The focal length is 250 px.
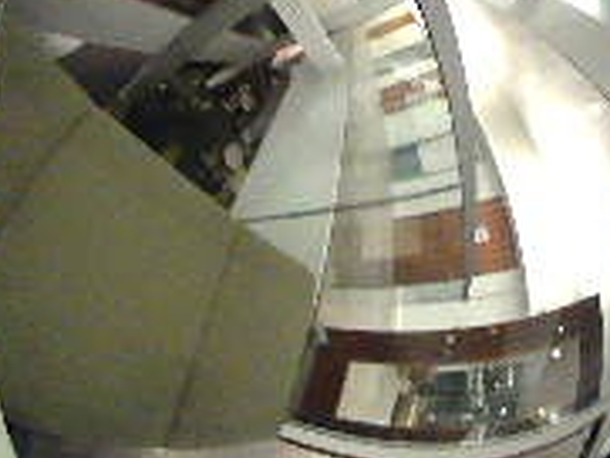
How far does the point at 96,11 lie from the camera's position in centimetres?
208.5

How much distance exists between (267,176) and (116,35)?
12.904ft

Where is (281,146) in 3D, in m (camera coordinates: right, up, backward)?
(-0.337, 1.238, -3.695)

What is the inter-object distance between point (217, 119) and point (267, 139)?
204.9 cm

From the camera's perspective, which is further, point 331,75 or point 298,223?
point 331,75

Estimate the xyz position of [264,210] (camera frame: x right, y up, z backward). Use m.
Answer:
(-0.498, 0.223, -3.163)

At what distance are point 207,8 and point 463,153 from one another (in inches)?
203.11

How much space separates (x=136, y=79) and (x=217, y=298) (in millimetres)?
6308

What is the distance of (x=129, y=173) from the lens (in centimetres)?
50.4

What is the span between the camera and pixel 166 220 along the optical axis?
1.957 ft

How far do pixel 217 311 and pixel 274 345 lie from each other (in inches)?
12.79

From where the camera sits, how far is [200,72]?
4.852 metres

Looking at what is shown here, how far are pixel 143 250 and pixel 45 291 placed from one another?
9.57 inches

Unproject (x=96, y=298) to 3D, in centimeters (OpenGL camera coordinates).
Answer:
(-42.4, -17.7, -43.0)

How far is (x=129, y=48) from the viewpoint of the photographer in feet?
10.889

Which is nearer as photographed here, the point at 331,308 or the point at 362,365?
the point at 362,365

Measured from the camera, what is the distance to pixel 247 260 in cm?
85.0

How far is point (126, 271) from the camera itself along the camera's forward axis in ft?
1.628

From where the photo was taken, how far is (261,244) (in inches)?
36.13

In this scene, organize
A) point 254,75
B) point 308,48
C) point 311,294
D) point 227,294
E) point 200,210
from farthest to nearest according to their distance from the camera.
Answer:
point 254,75 → point 308,48 → point 311,294 → point 227,294 → point 200,210

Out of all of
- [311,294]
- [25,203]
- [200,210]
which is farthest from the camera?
[311,294]

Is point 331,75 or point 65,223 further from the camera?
point 331,75

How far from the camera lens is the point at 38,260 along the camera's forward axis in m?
0.328
